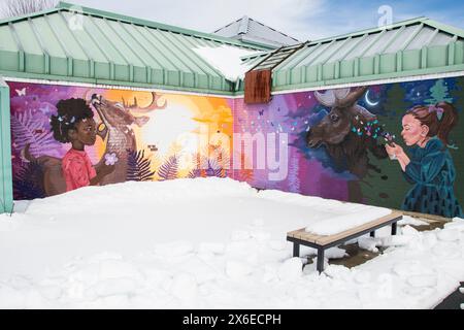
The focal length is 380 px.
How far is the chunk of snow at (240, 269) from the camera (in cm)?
487.5
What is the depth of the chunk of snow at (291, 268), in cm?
483.2
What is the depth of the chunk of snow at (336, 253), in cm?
580.5
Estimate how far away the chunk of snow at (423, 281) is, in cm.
462.1
